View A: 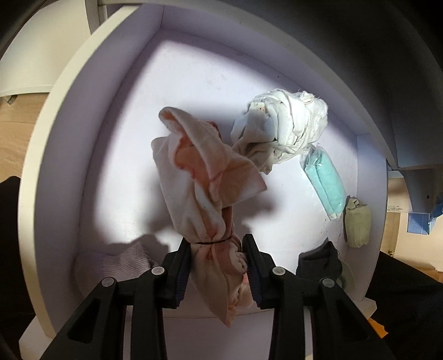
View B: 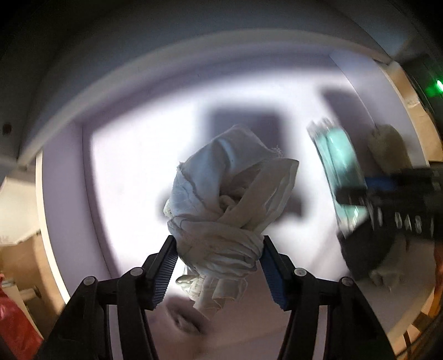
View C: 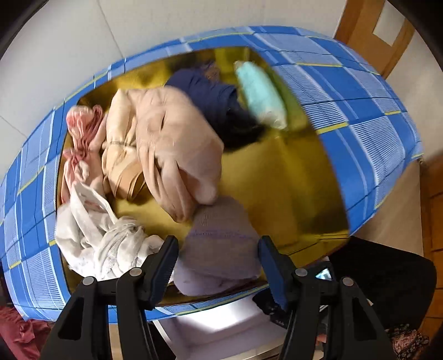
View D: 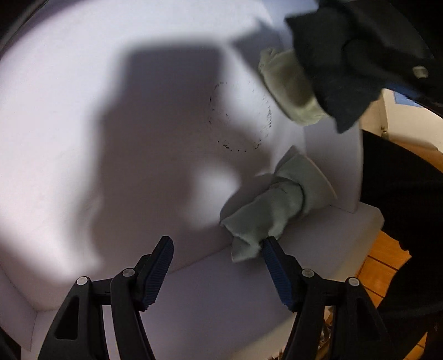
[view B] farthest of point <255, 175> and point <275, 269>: point <255, 175>
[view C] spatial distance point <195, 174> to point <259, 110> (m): 0.120
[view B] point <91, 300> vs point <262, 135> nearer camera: point <91, 300>
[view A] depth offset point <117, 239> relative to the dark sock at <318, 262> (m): -0.075
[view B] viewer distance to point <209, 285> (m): 0.098
